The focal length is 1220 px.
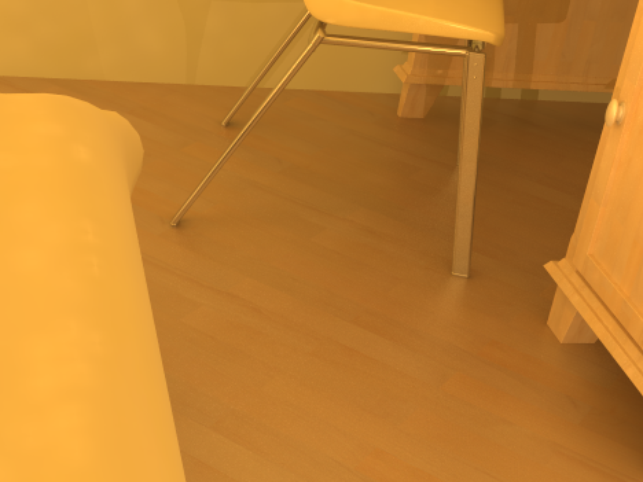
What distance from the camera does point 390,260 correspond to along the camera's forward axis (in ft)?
7.24

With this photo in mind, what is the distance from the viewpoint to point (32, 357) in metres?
1.04

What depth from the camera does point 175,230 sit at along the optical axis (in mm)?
2187

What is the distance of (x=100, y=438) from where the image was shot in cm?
96

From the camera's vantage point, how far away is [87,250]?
4.00ft

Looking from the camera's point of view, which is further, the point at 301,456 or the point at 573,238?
the point at 573,238

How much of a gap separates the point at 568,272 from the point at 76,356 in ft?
3.73

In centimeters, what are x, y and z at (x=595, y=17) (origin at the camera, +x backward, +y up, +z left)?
(-280, 50, -62)

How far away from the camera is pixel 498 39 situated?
2017 mm

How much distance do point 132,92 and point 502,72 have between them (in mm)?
841

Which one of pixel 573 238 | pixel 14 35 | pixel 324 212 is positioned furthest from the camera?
pixel 14 35

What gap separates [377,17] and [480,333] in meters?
0.55

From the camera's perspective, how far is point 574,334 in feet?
6.65

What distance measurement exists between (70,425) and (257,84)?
5.56 feet

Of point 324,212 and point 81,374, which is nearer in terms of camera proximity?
point 81,374

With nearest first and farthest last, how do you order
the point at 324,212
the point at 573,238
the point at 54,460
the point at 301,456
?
the point at 54,460, the point at 301,456, the point at 573,238, the point at 324,212

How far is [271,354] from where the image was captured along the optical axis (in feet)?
6.15

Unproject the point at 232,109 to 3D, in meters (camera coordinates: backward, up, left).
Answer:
(-2.62, 0.28, 0.19)

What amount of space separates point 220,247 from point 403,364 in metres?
0.43

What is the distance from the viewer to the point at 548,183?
2.62m

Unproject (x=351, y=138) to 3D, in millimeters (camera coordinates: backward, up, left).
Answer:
(-2681, 225, -63)

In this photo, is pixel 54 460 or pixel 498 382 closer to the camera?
pixel 54 460

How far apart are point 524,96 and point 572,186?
1.62 feet
